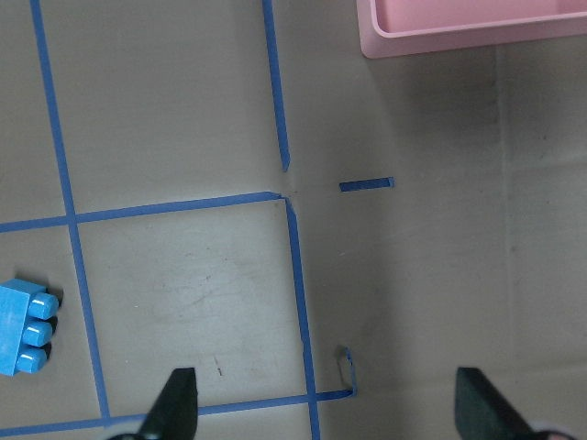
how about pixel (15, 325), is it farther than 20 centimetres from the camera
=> yep
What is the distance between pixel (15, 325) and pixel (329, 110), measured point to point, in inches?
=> 16.1 inches
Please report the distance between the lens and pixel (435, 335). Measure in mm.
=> 491 millimetres
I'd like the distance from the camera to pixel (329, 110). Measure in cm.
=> 46.2 centimetres
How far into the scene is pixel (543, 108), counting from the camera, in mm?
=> 465 millimetres
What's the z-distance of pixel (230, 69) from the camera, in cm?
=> 45.5 centimetres
